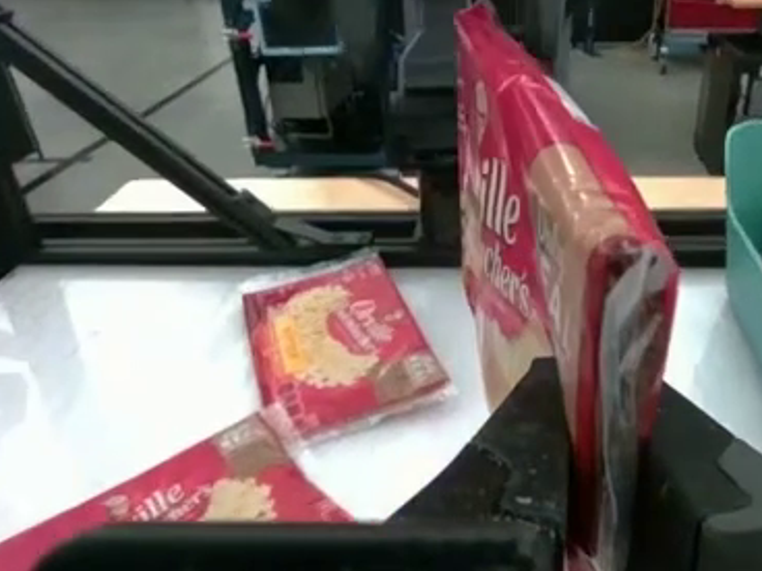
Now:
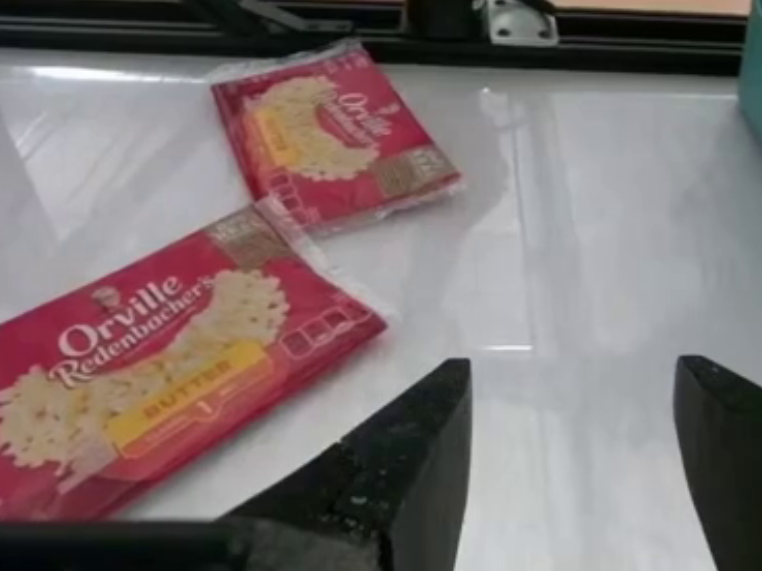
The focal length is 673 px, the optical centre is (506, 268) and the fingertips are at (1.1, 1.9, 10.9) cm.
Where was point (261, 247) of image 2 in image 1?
[260, 455]
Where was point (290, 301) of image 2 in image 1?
[278, 509]
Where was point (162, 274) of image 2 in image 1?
[168, 482]
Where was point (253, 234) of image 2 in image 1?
[254, 442]
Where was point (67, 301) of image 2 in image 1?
[82, 509]
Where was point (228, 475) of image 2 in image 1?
out of view
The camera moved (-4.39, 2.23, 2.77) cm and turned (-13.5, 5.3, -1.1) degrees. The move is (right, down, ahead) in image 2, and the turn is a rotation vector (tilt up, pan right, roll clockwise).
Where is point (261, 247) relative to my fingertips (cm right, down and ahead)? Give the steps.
In image 1: (260, 455)
Lens distortion: small
With the camera's turn undone = (260, 455) rotated by (13.5, -5.3, 1.1) degrees = (195, 290)
Shift in x = 195 - 261 = -66 px
Pixels from centre = 195 - 506 = -311 px
Depth = (focal length * move right - pixels from centre * move ahead) / shift = (673 * (-4.39) - (-311) * 2.77) / (-66) = (-2954.47 - (-861.47)) / (-66) = -2093 / (-66) = 31.7 cm
Right of the camera = (x - centre x) * depth / focal length = (261 - 506) * 31.7 / 673 = -11.5 cm
Down from the camera = (y - centre y) * depth / focal length = (247 - 268) * 31.7 / 673 = -1.0 cm
Offset = (right, down, depth) - fingertips = (-11.5, -1.0, 31.7) - (1.1, 1.9, 10.9) = (-12.6, -2.9, 20.8) cm
Is that point where the fingertips would close? no
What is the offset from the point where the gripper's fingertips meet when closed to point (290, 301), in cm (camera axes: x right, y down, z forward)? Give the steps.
In image 1: (278, 509)
Lens distortion: small
With the camera's turn undone = (278, 509) rotated by (13.5, -5.3, 1.1) degrees = (217, 342)
Shift in x = 217 - 290 = -73 px
Pixels from centre = 217 - 506 = -289 px
Depth = (focal length * move right - pixels from centre * move ahead) / shift = (673 * (-4.39) - (-289) * 2.77) / (-73) = (-2954.47 - (-800.53)) / (-73) = -2153.94 / (-73) = 29.5 cm
Right of the camera = (x - centre x) * depth / focal length = (290 - 506) * 29.5 / 673 = -9.5 cm
Down from the camera = (y - centre y) * depth / focal length = (301 - 268) * 29.5 / 673 = 1.4 cm
Offset = (right, down, depth) - fingertips = (-9.5, 1.4, 29.5) - (1.1, 1.9, 10.9) = (-10.6, -0.5, 18.6) cm
Is that point where the fingertips would close? no
